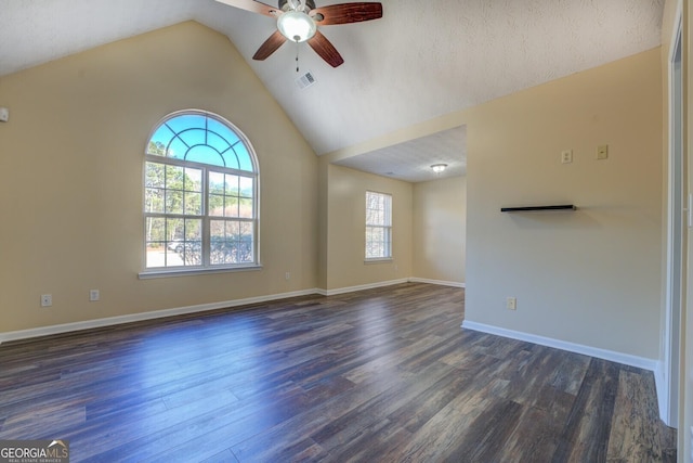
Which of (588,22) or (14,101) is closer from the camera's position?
(588,22)

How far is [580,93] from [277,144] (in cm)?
408

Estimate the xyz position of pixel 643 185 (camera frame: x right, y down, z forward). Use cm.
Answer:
(248, -38, 246)

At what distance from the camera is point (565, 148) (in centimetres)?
282

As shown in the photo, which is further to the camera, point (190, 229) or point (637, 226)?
point (190, 229)

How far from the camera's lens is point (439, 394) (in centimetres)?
204

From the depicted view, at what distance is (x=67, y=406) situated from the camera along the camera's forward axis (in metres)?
1.86

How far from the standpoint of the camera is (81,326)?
3324 mm

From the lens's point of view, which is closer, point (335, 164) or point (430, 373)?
point (430, 373)

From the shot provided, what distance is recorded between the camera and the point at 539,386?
215cm

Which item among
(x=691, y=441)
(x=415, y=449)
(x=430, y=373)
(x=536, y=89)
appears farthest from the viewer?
(x=536, y=89)

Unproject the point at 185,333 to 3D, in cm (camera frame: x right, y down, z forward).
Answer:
(-178, 113, 326)

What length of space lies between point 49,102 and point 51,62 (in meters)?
0.43

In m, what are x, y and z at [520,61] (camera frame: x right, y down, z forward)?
(1.69, -1.65, 2.86)

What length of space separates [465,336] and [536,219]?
1.43 meters

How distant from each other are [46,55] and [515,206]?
5.12 metres

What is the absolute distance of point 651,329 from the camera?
2.43 meters

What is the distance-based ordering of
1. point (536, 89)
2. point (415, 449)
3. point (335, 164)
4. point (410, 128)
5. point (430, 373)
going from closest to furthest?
1. point (415, 449)
2. point (430, 373)
3. point (536, 89)
4. point (410, 128)
5. point (335, 164)

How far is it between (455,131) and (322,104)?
2.05 metres

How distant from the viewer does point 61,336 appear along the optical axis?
10.1 feet

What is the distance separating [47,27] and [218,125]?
1940 mm

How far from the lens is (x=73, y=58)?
3.28 m

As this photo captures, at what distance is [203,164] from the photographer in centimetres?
429
